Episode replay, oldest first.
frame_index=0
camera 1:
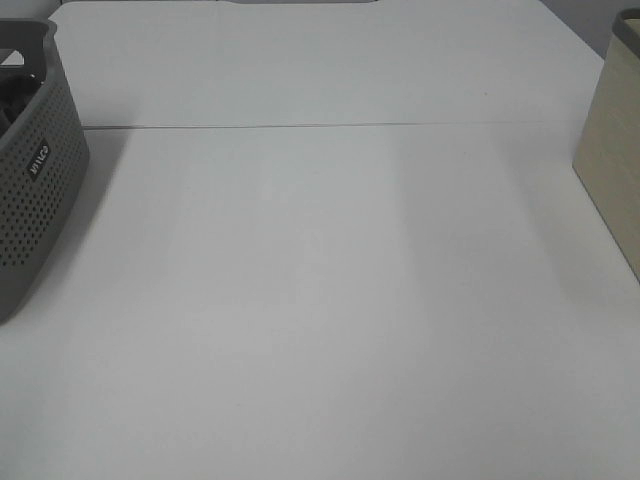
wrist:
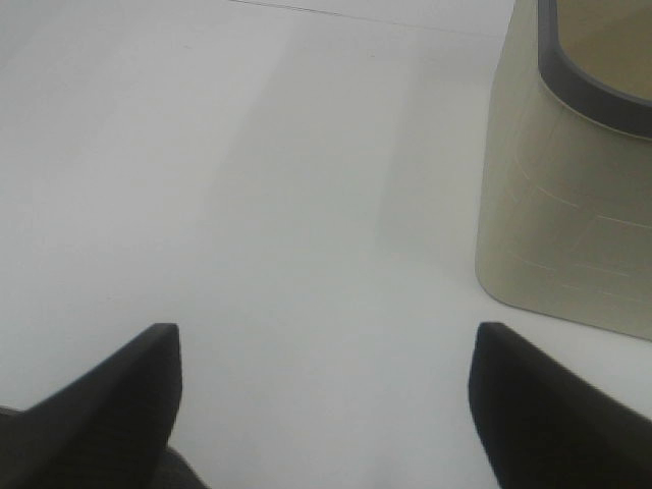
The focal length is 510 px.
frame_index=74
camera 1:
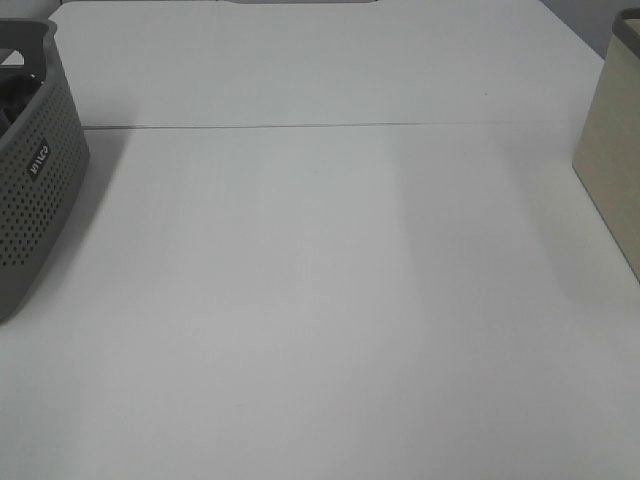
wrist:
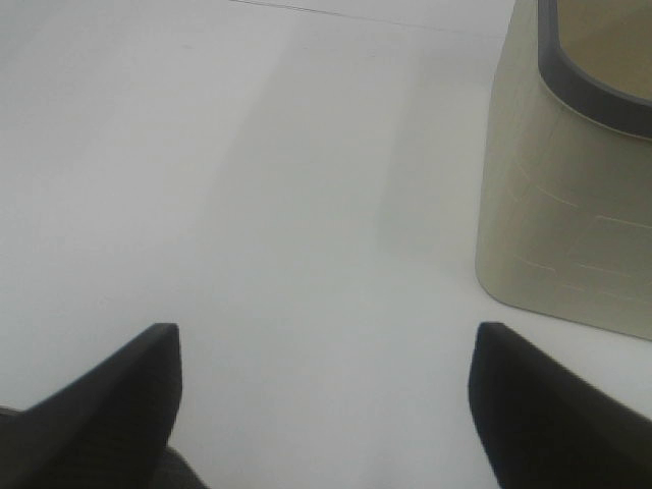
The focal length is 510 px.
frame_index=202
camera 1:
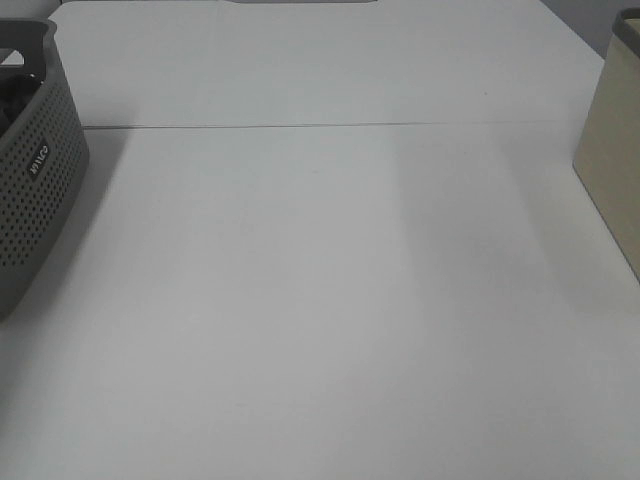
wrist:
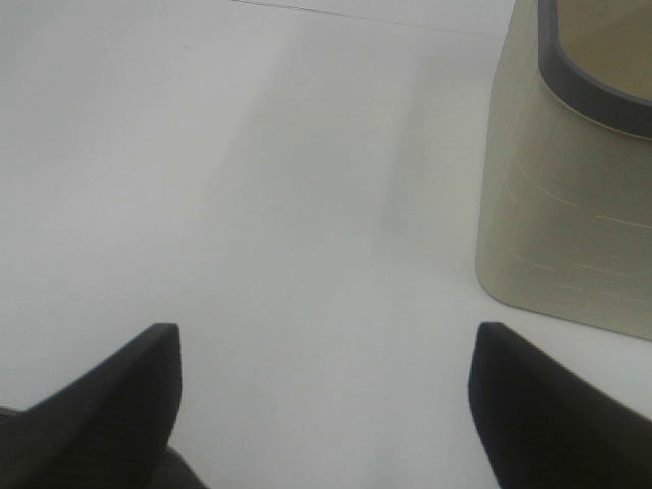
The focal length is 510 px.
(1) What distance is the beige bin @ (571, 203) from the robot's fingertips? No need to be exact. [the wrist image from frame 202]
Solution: The gap is 25 centimeters.
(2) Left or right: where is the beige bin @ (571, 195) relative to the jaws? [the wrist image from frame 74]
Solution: Should be right.
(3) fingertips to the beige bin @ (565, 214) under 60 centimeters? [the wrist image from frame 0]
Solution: Yes
